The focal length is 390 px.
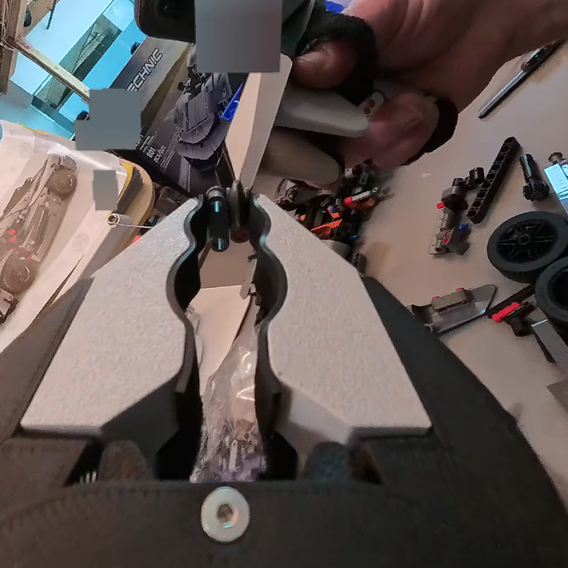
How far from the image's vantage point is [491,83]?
1.182 feet

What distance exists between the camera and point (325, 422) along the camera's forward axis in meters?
0.07

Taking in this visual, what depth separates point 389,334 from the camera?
8.5 cm

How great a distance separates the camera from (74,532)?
0.158ft

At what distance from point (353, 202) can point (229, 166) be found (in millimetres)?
242

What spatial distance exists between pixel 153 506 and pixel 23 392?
0.03 meters

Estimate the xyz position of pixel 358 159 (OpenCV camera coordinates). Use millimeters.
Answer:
(39, -71, 220)

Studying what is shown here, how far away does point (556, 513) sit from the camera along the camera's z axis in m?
0.06

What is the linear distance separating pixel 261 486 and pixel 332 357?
0.095ft

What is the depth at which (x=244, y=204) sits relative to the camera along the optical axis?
13.6 centimetres

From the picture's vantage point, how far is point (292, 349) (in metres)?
0.08

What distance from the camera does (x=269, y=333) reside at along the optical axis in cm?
8.2

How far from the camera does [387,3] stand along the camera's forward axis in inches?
7.41

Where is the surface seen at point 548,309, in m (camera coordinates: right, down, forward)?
(0.130, 0.010, 0.223)

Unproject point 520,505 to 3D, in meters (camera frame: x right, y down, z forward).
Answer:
(0.031, 0.029, 0.062)
